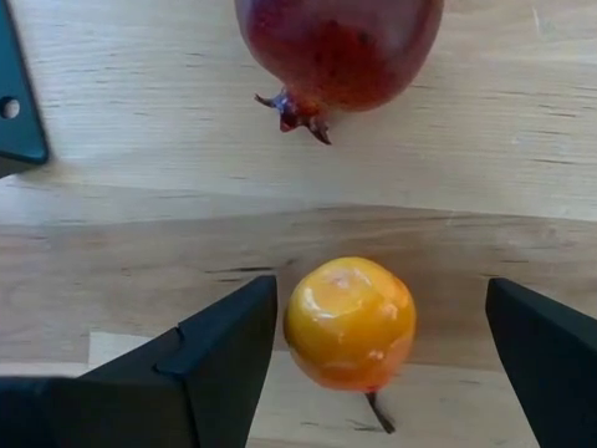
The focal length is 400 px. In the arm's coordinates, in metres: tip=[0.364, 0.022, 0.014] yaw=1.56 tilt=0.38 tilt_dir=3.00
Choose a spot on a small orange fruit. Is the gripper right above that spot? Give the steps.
Small orange fruit: at (350, 320)
Where the gripper would land: (379, 297)
Error right in the picture ≈ -0.010 m
Error up in the picture ≈ -0.002 m
Picture right, in the arm's axes = (cos(yaw), sin(yaw)) = (cos(1.56), sin(1.56)) = (0.011, 1.000)
Picture up, in the arm's axes = (-sin(yaw), cos(yaw)) = (-1.000, 0.011)
Move = error right × picture right + error up × picture up = -0.010 × (0.011, 1.000) + (-0.002) × (-1.000, 0.011) = (0.002, -0.010) m
Goal = tip + move = (0.364, 0.022) + (0.002, -0.010) = (0.366, 0.012) m
Distance to move = √(0.002² + (-0.010)²) = 0.010 m
Lined up (within 0.02 m)? 0.010 < 0.02, so yes
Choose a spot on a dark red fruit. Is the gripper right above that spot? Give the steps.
Dark red fruit: at (340, 50)
Where the gripper would land: (379, 297)
Error right in the picture ≈ -0.012 m
Error up in the picture ≈ 0.055 m
Picture right, in the arm's axes = (cos(yaw), sin(yaw)) = (cos(1.56), sin(1.56)) = (0.011, 1.000)
Picture up, in the arm's axes = (-sin(yaw), cos(yaw)) = (-1.000, 0.011)
Move = error right × picture right + error up × picture up = -0.012 × (0.011, 1.000) + 0.055 × (-1.000, 0.011) = (-0.055, -0.011) m
Goal = tip + move = (0.364, 0.022) + (-0.055, -0.011) = (0.309, 0.011) m
Distance to move = √((-0.055)² + (-0.011)²) = 0.056 m
Lined up (within 0.02 m)? 0.056 ≥ 0.02, so no
